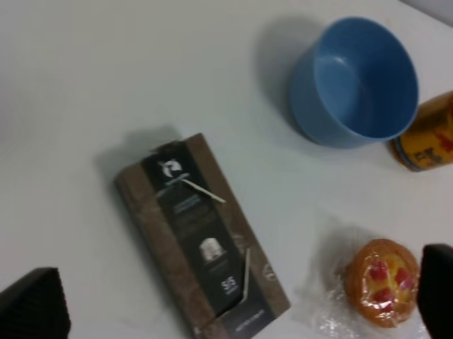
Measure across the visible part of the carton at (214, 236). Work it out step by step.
Physical span ≈ 6.8 cm
Endpoints: (157, 267), (246, 220)
Span in pixels = √((246 - 157)² + (267 - 220)²) = 101 px
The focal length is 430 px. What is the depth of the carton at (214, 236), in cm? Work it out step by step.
Distance from the camera = focal length × physical span / span in pixels = 430 × 6.8 / 101 = 29.0 cm
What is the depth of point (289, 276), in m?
0.339
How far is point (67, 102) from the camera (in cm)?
30.1
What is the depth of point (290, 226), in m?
0.351
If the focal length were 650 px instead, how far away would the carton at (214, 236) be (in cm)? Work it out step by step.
Distance from the camera = focal length × physical span / span in pixels = 650 × 6.8 / 101 = 43.8 cm
